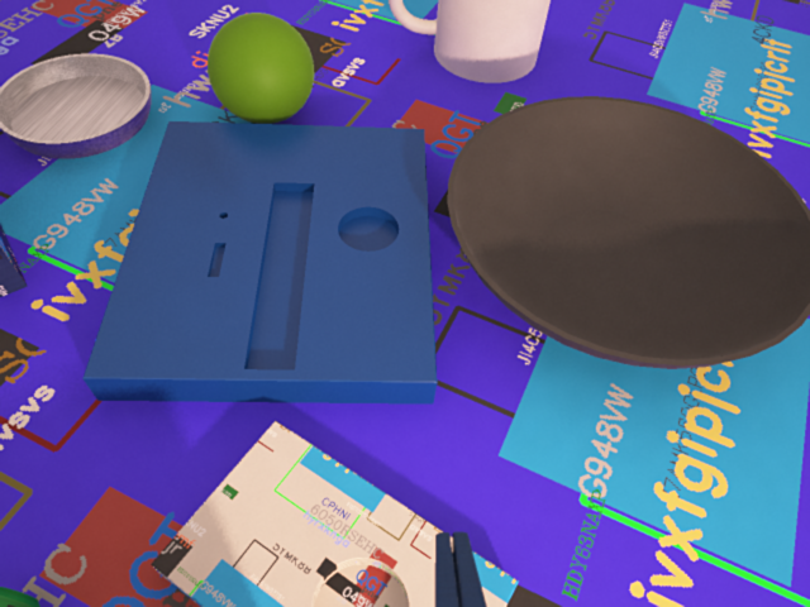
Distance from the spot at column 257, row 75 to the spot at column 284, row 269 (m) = 0.128
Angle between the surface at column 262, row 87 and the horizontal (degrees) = 75
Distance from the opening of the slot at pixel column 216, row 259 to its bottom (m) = 0.003
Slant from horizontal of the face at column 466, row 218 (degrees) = 53
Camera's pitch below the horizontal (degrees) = 53
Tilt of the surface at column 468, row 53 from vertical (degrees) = 0
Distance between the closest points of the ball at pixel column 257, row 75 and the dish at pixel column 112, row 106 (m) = 0.043
